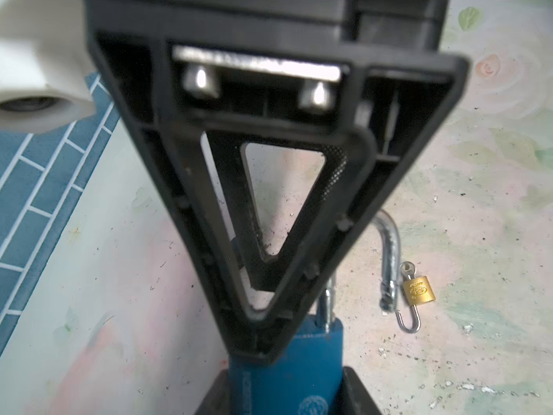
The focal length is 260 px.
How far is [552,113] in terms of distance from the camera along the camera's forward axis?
0.248 m

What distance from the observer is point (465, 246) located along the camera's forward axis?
227 mm

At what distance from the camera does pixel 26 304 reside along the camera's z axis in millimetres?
451

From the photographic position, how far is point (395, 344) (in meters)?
0.216

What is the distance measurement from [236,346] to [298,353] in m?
0.019

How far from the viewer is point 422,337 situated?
0.211 m

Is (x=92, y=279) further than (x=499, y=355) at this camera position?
Yes

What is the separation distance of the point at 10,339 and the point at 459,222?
0.664 m

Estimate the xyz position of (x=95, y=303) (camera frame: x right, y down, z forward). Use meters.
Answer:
(-0.252, 0.125, 0.369)

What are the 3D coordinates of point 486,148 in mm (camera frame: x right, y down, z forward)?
(206, -53, 257)

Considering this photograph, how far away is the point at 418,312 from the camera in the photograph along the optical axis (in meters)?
0.219

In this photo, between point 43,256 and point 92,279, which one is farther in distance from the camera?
point 43,256

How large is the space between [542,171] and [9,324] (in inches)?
28.85

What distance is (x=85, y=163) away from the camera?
526 mm

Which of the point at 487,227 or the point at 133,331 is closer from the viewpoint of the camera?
the point at 487,227

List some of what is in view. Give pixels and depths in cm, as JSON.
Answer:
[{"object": "blue lock", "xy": [285, 382], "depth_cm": 7.8}]

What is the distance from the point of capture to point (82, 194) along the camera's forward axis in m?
0.487

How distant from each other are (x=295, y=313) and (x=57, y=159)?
1.899 feet
